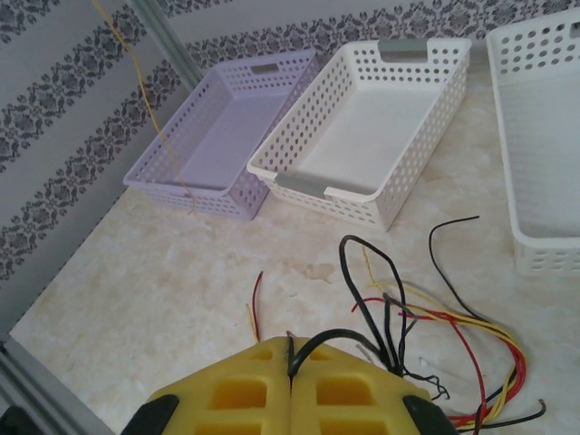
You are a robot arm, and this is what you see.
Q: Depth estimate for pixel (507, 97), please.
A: around 19.3 inches
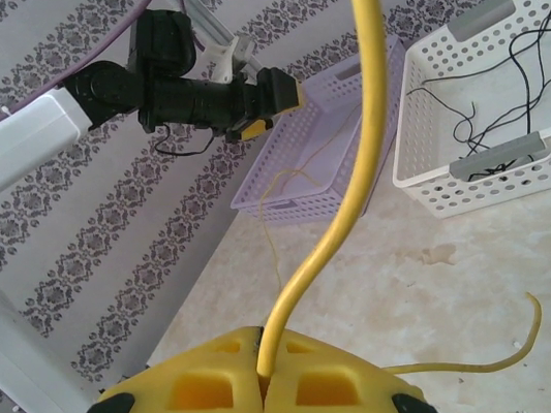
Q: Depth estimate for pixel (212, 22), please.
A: around 36.3 inches
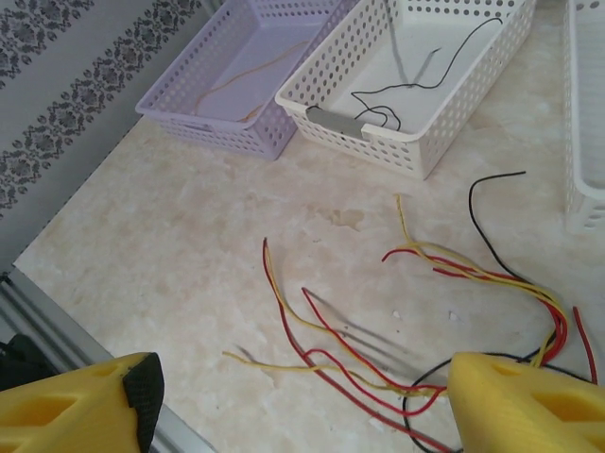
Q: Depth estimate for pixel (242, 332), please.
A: around 16.1 inches
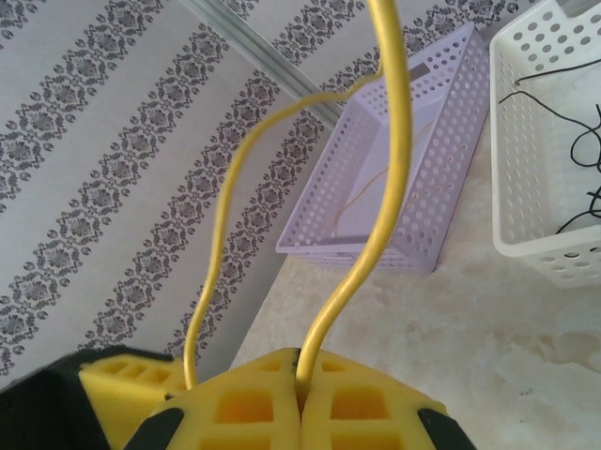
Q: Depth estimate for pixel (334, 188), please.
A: around 25.1 inches
